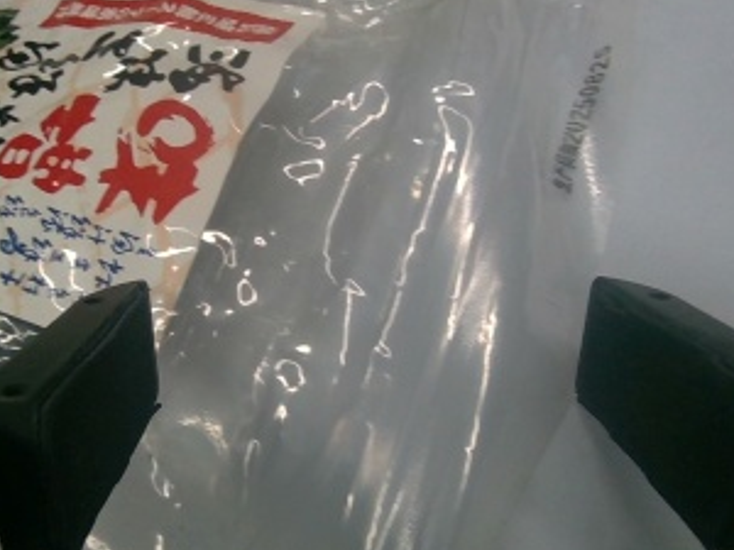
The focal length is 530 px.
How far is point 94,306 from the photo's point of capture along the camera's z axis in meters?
0.076

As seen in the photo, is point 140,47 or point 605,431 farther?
point 140,47

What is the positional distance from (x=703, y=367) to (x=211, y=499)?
0.087 meters

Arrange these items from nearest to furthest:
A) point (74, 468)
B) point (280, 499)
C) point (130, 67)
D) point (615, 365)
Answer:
point (74, 468) < point (615, 365) < point (280, 499) < point (130, 67)

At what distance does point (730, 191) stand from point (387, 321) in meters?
0.079

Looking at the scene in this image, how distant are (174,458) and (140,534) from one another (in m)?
0.015

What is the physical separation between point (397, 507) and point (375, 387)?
0.076 ft

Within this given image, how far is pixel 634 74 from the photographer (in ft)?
0.458

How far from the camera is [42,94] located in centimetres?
12.2

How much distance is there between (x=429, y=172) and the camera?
13.3 cm

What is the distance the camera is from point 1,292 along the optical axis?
0.331 feet

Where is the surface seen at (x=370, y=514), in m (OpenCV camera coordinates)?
(0.000, 0.045, 0.100)

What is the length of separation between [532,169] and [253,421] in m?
0.087

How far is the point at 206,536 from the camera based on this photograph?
101 mm

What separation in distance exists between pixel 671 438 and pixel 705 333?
0.014m

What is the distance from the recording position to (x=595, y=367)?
87 mm

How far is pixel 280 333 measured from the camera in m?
0.118

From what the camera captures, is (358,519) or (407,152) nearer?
(358,519)

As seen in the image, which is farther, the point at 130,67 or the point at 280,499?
the point at 130,67

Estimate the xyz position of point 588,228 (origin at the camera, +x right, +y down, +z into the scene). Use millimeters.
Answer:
(48, -10, 121)

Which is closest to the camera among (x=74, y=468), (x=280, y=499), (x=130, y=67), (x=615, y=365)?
(x=74, y=468)

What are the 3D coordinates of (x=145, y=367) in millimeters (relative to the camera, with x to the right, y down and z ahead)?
(-35, 15, 82)

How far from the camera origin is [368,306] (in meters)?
0.119
